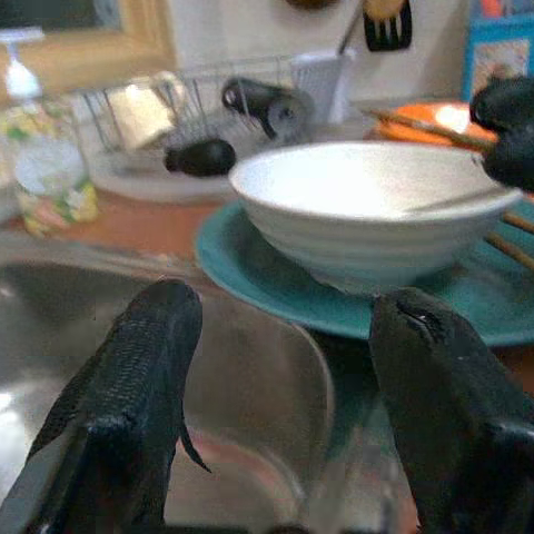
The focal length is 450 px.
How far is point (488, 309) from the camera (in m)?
0.230
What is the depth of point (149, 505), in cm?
6.7
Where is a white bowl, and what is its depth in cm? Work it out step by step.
Position in the image: (343, 228)
Opposite edges: (253, 223), (505, 209)
Size in pixels = sqrt((505 - 253)^2 + (223 - 209)^2) = 252 px
Real size ≈ 11.9 cm
Depth = focal length * real size / size in pixels = 450 * 11.9 / 252 = 21.2 cm
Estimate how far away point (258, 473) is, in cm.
30.4
